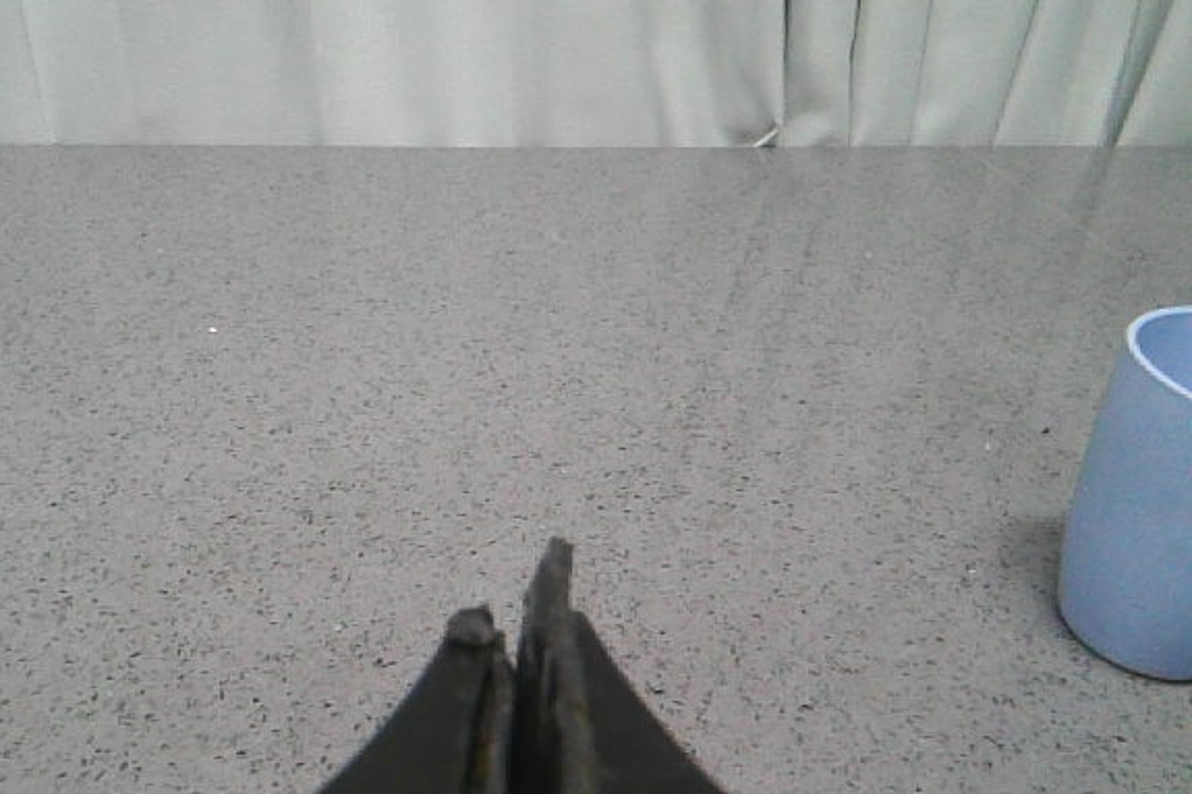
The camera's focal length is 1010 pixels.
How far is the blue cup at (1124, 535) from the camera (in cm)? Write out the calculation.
Real size ≈ 11.0 cm
Endpoints: (1124, 343), (1124, 668)
Size in pixels = 668 − 343 = 325 px
Distance from the camera = focal length × real size / size in pixels = 1010 × 11.0 / 325 = 34.2 cm
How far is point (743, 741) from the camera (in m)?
0.312
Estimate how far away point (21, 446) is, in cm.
42.2
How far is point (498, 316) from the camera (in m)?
0.535
